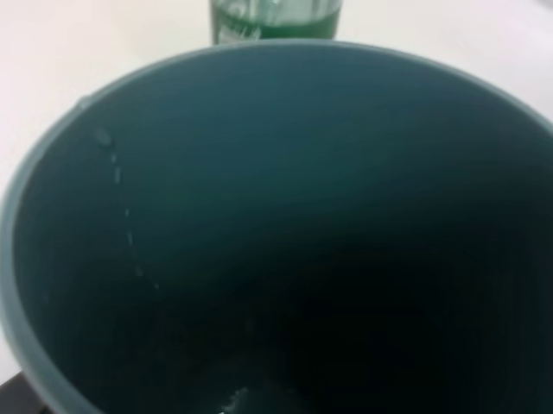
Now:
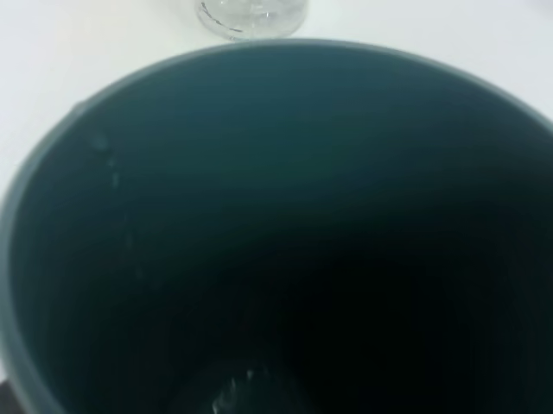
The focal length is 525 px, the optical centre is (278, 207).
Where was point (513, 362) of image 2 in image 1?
on the gripper
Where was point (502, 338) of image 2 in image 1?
on the gripper
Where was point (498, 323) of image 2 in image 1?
on the gripper
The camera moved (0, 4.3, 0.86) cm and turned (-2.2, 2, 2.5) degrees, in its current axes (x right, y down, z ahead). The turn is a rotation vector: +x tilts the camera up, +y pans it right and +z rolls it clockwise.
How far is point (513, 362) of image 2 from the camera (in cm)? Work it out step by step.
In image 1: it moves with the camera, so can't triangulate
Depth ≈ 10.3 cm
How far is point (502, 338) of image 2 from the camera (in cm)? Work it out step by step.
In image 1: it moves with the camera, so can't triangulate
Depth ≈ 10.6 cm
